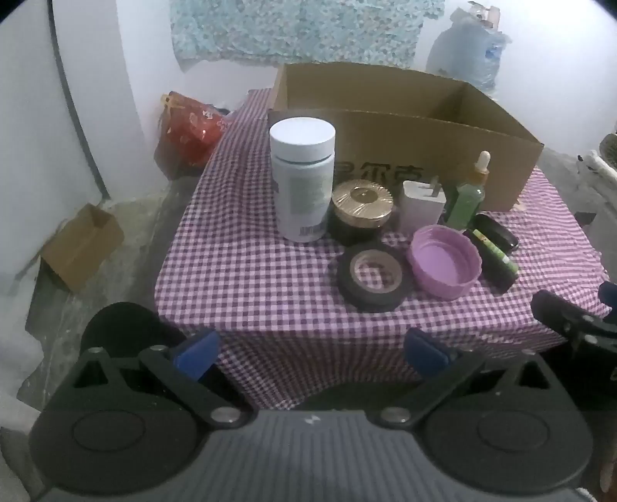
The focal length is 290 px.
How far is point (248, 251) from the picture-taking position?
264mm

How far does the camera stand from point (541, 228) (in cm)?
30.0

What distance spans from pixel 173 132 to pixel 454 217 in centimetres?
102.8

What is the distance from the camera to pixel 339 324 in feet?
0.720

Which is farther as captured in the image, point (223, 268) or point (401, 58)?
point (401, 58)

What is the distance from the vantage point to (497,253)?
0.826ft

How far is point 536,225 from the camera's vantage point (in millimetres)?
303

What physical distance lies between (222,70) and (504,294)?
1555 mm

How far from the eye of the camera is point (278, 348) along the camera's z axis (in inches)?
9.38

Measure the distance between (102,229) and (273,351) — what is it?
95.2cm

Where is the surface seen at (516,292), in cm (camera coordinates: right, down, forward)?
(20.9, 2.7, 24.0)

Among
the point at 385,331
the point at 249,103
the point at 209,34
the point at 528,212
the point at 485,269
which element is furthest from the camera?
the point at 209,34

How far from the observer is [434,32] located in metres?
1.078

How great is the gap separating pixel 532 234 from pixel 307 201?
0.300m

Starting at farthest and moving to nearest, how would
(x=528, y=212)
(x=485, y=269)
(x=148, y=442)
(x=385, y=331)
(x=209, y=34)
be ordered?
(x=209, y=34)
(x=528, y=212)
(x=485, y=269)
(x=385, y=331)
(x=148, y=442)

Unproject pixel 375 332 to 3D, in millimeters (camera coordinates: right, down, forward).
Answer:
(50, 51, 218)

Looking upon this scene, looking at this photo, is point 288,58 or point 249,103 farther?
point 288,58

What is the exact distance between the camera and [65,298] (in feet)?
2.499

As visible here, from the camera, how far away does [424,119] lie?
0.227 metres

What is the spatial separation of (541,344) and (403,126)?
0.927ft

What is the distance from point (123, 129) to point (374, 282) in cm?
110.8

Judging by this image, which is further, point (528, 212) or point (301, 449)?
point (528, 212)

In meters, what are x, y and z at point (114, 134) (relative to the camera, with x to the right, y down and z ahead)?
(-0.756, -0.509, 0.849)
